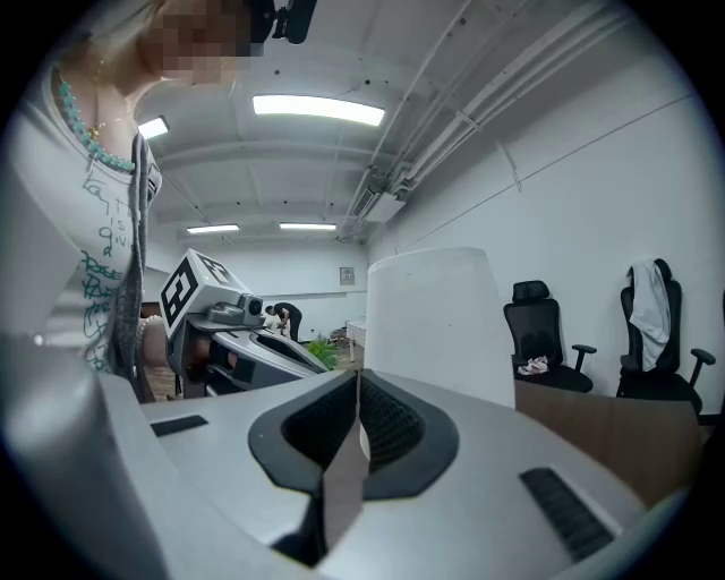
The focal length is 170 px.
What's the depth of the spot at pixel (288,348) in this frame, in centimetres?
=> 16.7
What's the camera's distance to the spot at pixel (384,347), in centimetres?
=> 11.2
Can you measure the spot at pixel (390,313) to the spot at pixel (389,351), in centimetres?
=> 2.6
Find the depth of the spot at pixel (480,282). (Unit: centimetres)
=> 10.0
Which is farther from the spot the photo was taken from, the spot at pixel (295,375) or the spot at pixel (501,184)?
=> spot at pixel (501,184)
